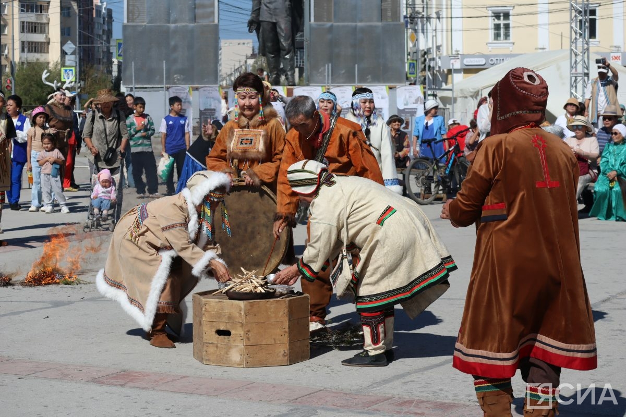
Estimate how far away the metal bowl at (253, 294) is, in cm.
603.9
